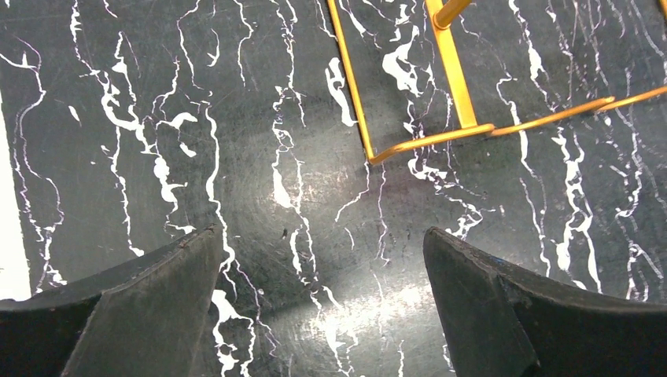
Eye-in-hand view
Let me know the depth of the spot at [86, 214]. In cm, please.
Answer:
The depth is 19.9 cm.
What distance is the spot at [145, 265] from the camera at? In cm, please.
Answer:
Approximately 9.6 cm.
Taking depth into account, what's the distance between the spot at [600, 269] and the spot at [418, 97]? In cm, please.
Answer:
Straight line: 20.2 cm.
